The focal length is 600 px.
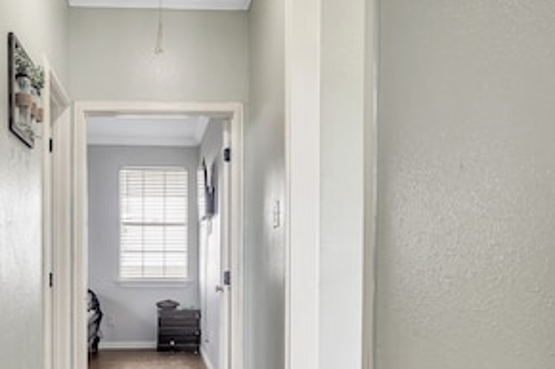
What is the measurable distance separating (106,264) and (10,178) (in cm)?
541

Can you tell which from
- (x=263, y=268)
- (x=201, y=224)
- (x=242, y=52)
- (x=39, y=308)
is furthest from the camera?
(x=201, y=224)

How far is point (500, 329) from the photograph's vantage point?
103 cm

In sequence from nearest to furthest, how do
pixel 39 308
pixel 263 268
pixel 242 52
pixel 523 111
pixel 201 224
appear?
pixel 523 111 < pixel 39 308 < pixel 263 268 < pixel 242 52 < pixel 201 224

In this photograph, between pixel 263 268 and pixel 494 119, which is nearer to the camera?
pixel 494 119

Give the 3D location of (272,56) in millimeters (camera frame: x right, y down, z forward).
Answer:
(-40, -601, 3008)

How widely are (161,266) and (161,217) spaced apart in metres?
0.63

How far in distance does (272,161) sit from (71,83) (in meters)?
1.39

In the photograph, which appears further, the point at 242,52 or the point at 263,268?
the point at 242,52

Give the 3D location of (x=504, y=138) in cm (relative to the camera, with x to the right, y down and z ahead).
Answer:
(36, -7, 106)

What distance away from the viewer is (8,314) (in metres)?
1.95

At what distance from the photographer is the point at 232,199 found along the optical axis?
12.0 ft

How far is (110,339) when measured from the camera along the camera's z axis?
7.09 metres

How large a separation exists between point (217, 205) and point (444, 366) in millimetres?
4338

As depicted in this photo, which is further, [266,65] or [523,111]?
[266,65]

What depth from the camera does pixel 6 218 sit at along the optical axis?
1995 millimetres

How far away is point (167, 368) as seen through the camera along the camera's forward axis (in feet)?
18.9

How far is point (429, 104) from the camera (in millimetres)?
1327

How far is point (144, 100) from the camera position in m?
3.51

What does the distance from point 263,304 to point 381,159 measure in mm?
1676

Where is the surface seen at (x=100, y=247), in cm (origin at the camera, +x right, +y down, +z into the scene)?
(-223, 79, 724)

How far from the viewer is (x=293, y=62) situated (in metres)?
2.60

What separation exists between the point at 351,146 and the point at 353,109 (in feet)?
0.55
